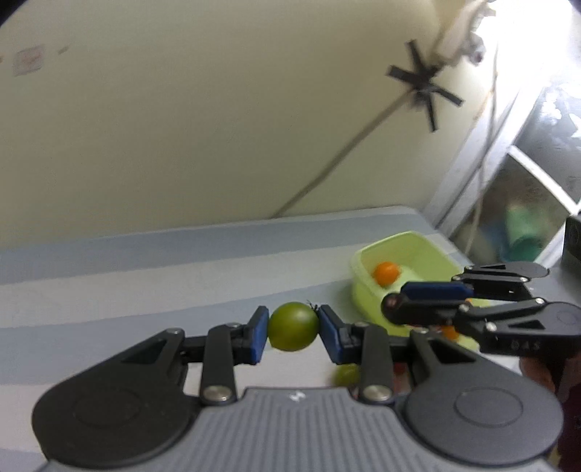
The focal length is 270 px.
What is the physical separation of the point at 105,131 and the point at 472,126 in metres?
0.69

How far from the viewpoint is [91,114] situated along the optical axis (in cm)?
17.7

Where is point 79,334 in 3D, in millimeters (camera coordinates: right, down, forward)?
(-197, 79, 178)

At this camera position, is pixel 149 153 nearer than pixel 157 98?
No

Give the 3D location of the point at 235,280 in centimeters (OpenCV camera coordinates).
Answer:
(-6.7, 3.6, 29.1)

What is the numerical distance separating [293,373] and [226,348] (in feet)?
0.53

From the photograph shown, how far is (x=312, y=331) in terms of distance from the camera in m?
0.14

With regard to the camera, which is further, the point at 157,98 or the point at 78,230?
the point at 78,230

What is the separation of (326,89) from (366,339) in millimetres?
301

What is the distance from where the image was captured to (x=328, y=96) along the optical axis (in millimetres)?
299

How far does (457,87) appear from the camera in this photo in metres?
0.38

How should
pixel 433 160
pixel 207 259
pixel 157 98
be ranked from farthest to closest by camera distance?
pixel 433 160, pixel 207 259, pixel 157 98

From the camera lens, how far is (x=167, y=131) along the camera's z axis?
23.9 centimetres

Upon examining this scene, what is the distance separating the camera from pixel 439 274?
366mm

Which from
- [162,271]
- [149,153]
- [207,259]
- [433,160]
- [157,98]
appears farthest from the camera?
[433,160]

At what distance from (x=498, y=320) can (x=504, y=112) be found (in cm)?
58.7

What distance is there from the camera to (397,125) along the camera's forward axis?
0.39 metres

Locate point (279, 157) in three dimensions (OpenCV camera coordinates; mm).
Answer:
(-22, -117, 337)

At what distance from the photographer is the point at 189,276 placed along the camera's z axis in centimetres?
27.5

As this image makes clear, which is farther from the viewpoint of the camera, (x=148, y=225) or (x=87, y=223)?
(x=148, y=225)

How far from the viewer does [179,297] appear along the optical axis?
9.88 inches

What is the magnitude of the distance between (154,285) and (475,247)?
2.360 feet

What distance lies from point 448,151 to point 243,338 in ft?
2.00
